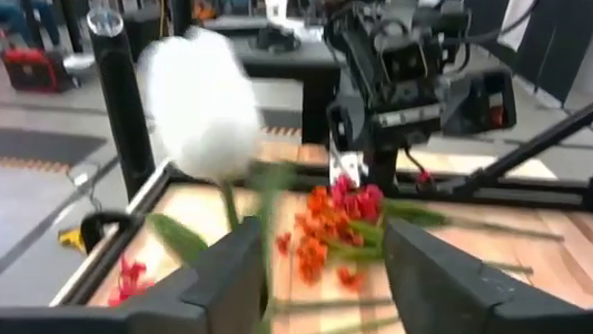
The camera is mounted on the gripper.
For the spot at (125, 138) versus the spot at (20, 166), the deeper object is the spot at (20, 166).
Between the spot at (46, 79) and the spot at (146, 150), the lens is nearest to the spot at (146, 150).
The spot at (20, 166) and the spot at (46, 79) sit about 4 ft from each other.
